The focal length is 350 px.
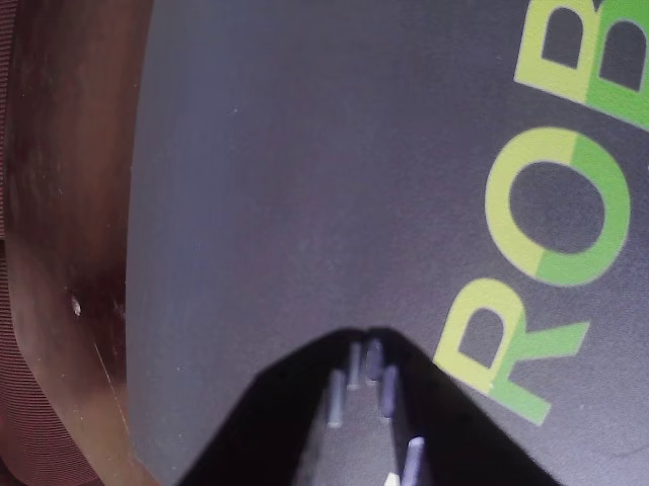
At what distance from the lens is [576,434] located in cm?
11.6

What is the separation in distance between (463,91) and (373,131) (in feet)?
0.098

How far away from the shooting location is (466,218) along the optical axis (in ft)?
0.372

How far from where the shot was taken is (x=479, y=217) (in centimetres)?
11.0

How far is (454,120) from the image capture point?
10.5 centimetres

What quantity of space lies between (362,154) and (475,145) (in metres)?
0.037

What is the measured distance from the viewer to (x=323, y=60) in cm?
12.1

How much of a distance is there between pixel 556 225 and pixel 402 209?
0.046 metres

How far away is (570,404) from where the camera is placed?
0.374 ft

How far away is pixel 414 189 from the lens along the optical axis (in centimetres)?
12.1

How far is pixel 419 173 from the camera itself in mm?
117

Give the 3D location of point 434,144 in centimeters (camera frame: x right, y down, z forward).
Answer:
(4.4, -3.8, 11.1)

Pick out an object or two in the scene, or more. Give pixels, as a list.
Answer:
- mat (305, 182)

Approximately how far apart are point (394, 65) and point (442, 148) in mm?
30

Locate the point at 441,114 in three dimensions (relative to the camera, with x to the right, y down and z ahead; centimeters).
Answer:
(4.4, -4.6, 10.6)
